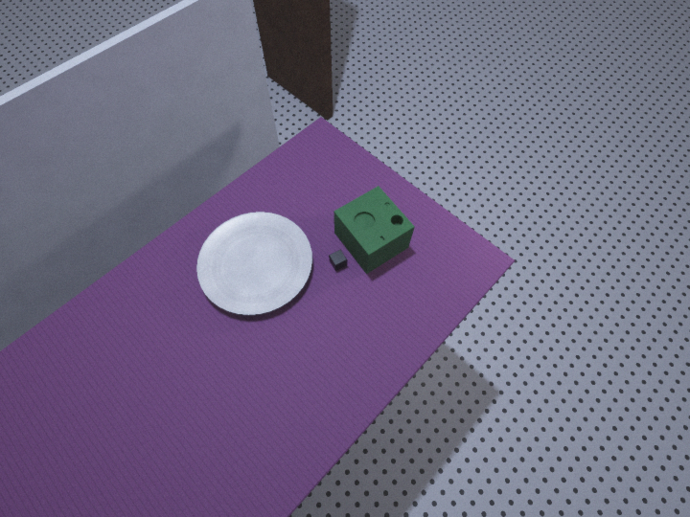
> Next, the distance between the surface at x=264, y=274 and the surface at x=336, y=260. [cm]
13.7
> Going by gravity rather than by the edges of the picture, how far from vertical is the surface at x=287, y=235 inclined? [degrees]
65
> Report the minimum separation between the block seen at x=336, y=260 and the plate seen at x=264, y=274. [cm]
3.1
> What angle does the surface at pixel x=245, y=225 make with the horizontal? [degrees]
26
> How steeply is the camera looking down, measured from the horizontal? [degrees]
63
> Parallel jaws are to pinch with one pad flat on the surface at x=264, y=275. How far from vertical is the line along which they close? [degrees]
0
